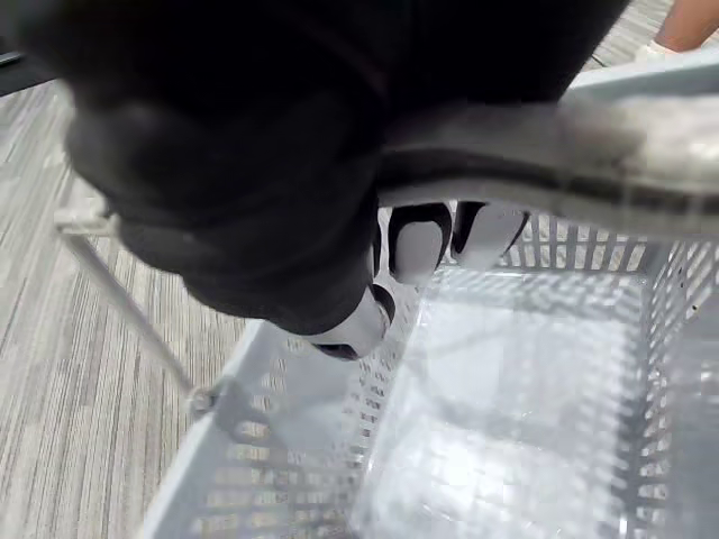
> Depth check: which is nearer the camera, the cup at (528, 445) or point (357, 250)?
Not in this picture
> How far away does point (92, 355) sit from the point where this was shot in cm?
71.2
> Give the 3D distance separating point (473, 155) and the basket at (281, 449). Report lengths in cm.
23.2
